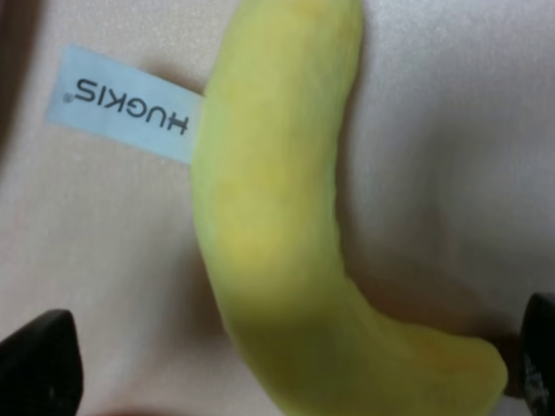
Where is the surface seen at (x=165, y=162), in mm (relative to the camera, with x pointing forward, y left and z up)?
(186, 39, 16)

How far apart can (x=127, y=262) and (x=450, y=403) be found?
0.120 metres

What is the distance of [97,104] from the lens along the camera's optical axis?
142 mm

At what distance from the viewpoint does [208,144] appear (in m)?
0.151

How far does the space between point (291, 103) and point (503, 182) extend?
0.340 feet

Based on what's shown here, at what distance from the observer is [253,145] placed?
0.479 ft

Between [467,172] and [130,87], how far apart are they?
127mm

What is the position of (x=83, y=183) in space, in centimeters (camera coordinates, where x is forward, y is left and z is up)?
(18.4, 6.6, 0.8)

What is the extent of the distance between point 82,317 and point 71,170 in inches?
2.08

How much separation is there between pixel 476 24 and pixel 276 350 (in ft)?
0.433

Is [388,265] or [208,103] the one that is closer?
[208,103]

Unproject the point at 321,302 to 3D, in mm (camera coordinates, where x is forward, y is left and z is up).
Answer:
(157, -13, -28)

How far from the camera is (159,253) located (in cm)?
19.3

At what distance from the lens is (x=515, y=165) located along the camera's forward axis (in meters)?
0.206

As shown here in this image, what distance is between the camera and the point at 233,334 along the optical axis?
0.165 meters

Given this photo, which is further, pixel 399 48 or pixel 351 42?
pixel 399 48

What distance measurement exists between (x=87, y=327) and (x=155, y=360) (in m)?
0.028

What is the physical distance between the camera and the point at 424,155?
20.0 cm

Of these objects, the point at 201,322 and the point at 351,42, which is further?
the point at 201,322

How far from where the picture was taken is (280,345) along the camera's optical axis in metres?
0.157

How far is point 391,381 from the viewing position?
0.553 ft
